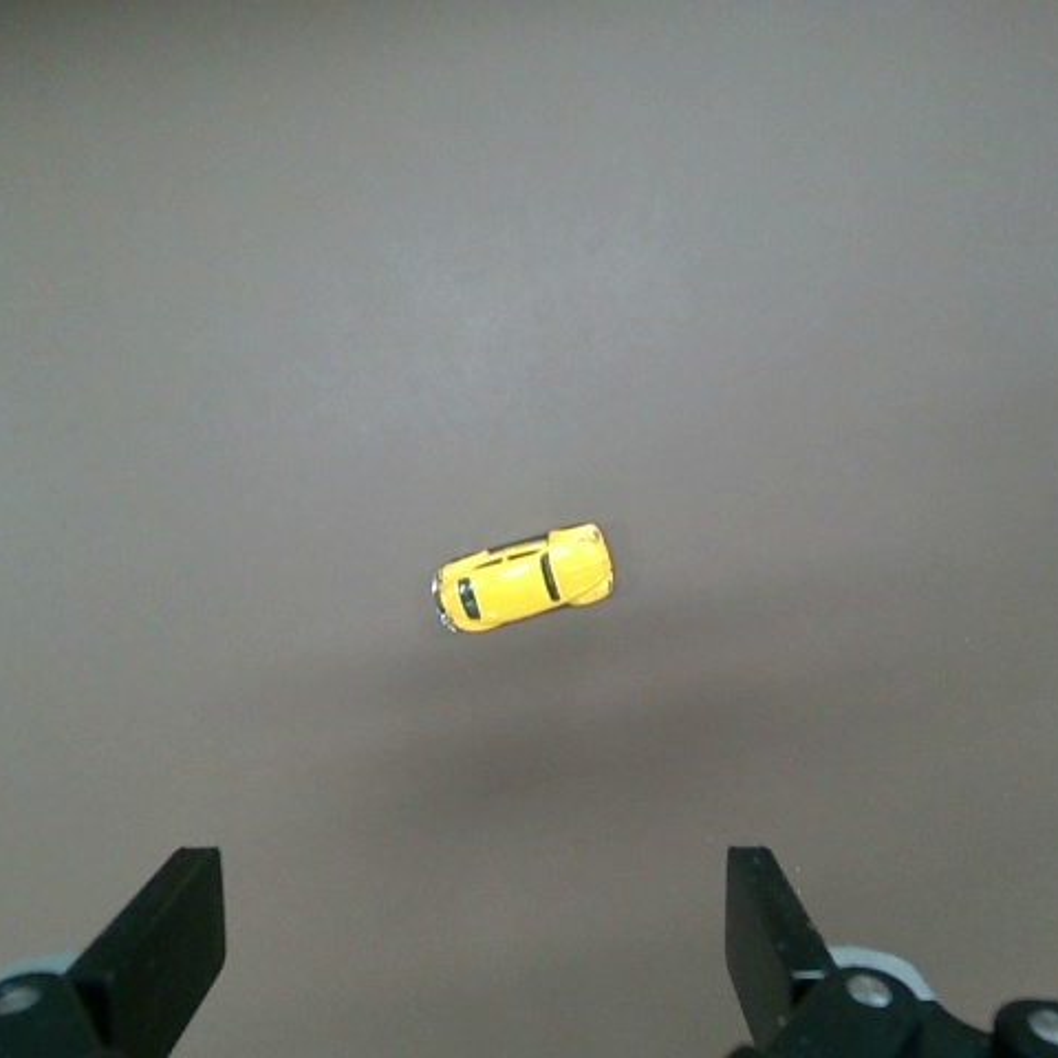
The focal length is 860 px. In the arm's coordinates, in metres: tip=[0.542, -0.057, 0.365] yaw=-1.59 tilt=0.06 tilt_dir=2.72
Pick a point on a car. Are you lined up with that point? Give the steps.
Car: pixel (488, 589)
Spot straight below the gripper: (527, 561)
Offset right in the image: about -0.024 m
Offset up in the image: about -0.015 m
Image right, in the arm's axes = (cos(yaw), sin(yaw)) = (cos(-1.59), sin(-1.59)) = (-0.019, -1.000)
Image up, in the arm's axes = (-sin(yaw), cos(yaw)) = (1.000, -0.019)
Move = offset right * image right + offset up * image up = -0.024 * (-0.019, -1.000) + (-0.015) * (1.000, -0.019) = (-0.015, 0.024) m
Target = tip + move = (0.542, -0.057) + (-0.015, 0.024) = (0.527, -0.033) m
Length of the move = sqrt((-0.015)^2 + 0.024^2) = 0.028 m
Lined up (within 0.02 m)? 0.028 >= 0.02, so no
